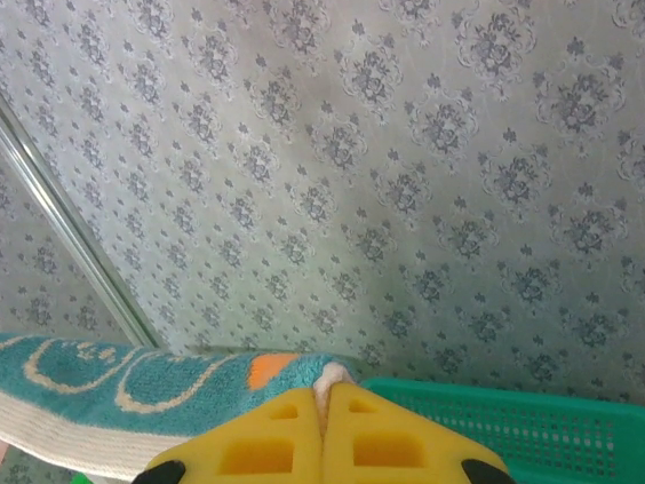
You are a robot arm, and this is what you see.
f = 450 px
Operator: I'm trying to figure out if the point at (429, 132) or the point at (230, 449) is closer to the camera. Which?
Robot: the point at (230, 449)
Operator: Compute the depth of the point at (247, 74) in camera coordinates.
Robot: about 493 millimeters
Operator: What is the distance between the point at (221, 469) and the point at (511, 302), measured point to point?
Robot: about 512 millimeters
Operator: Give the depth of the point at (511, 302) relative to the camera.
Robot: about 518 millimeters
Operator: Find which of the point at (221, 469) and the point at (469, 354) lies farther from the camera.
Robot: the point at (469, 354)
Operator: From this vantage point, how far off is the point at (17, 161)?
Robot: about 711 millimeters
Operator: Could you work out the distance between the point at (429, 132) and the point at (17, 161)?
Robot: about 657 millimeters
